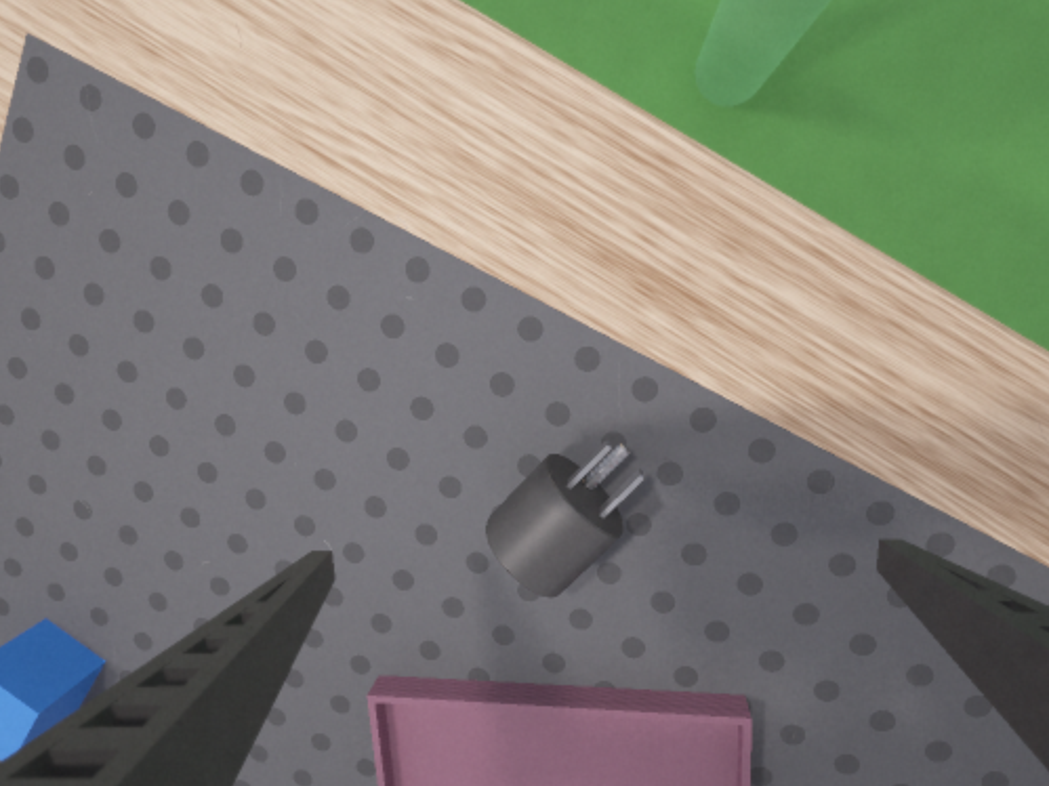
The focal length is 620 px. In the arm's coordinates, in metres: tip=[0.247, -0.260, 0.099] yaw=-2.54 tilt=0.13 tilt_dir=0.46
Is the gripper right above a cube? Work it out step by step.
Cube: at (24, 688)
Spot straight below the gripper: (609, 436)
Error right in the picture ≈ -0.213 m
Error up in the picture ≈ -0.091 m
Picture right, in the arm's axes = (cos(yaw), sin(yaw)) = (cos(-2.54), sin(-2.54)) = (-0.824, -0.566)
Picture up, in the arm's axes = (-sin(yaw), cos(yaw)) = (0.566, -0.824)
Move = error right * picture right + error up * picture up = -0.213 * (-0.824, -0.566) + (-0.091) * (0.566, -0.824) = (0.124, 0.196) m
Target = tip + move = (0.247, -0.260) + (0.124, 0.196) = (0.371, -0.064) m
Length of the move = sqrt(0.124^2 + 0.196^2) = 0.232 m
Lined up (within 0.02 m)? 0.232 >= 0.02, so no
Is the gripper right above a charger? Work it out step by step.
Charger: at (560, 520)
Spot straight below the gripper: (609, 436)
Error right in the picture ≈ -0.013 m
Error up in the picture ≈ -0.014 m
Picture right, in the arm's axes = (cos(yaw), sin(yaw)) = (cos(-2.54), sin(-2.54)) = (-0.824, -0.566)
Picture up, in the arm's axes = (-sin(yaw), cos(yaw)) = (0.566, -0.824)
Move = error right * picture right + error up * picture up = -0.013 * (-0.824, -0.566) + (-0.014) * (0.566, -0.824) = (0.003, 0.019) m
Target = tip + move = (0.247, -0.260) + (0.003, 0.019) = (0.250, -0.241) m
Length of the move = sqrt(0.003^2 + 0.019^2) = 0.019 m
Lined up (within 0.02 m)? 0.019 < 0.02, so yes
